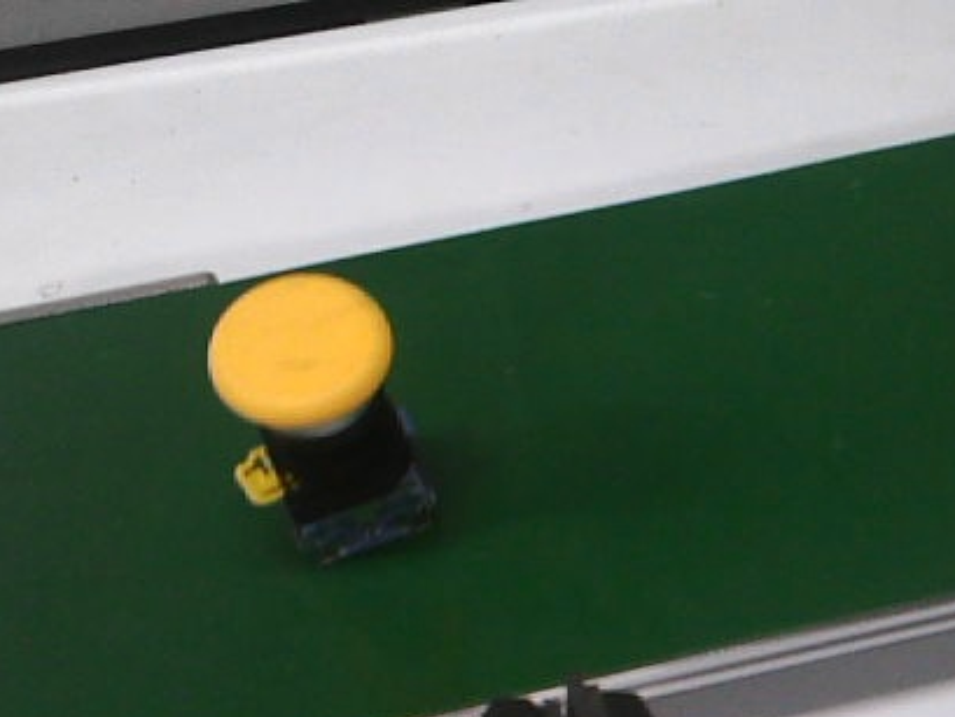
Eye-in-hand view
I'm wondering whether the yellow button at (304, 344) is less wide than 8 cm.
yes
Find the distance between the yellow button at (304, 344) and the camera.
24.2 cm
